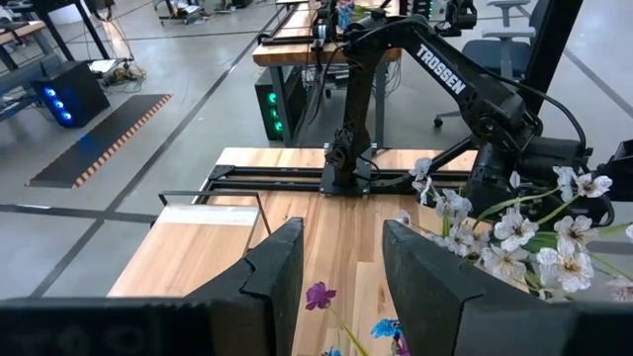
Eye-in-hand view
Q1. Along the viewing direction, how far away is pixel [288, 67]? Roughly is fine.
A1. 205 centimeters, roughly.

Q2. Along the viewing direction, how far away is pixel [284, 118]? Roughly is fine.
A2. 196 centimeters, roughly.

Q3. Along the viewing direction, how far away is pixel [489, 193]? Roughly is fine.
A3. 45 centimeters, roughly.

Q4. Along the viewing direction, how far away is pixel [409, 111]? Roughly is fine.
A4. 264 centimeters, roughly.

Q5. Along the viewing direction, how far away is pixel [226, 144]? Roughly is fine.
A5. 256 centimeters, roughly.

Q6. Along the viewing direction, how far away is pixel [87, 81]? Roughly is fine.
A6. 305 centimeters, roughly.

